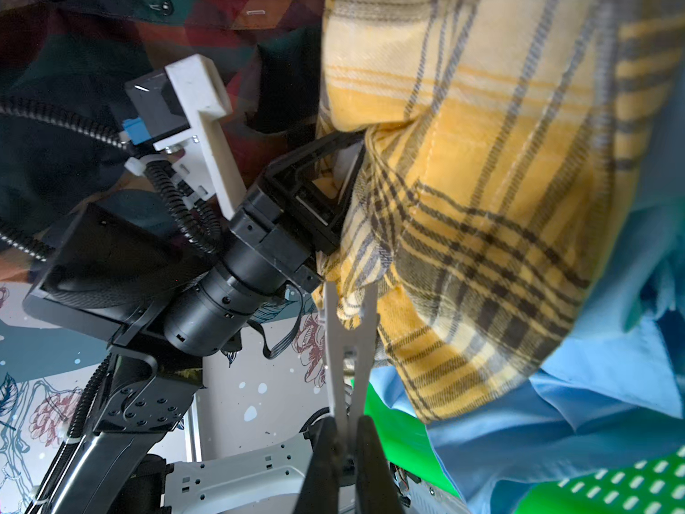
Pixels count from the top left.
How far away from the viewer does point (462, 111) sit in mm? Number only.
112

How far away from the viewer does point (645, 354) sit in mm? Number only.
131

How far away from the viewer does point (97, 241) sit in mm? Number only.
176

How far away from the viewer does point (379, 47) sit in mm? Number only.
138

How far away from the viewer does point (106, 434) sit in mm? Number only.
236

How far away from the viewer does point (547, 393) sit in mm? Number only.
184

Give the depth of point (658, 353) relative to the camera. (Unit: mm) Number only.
127

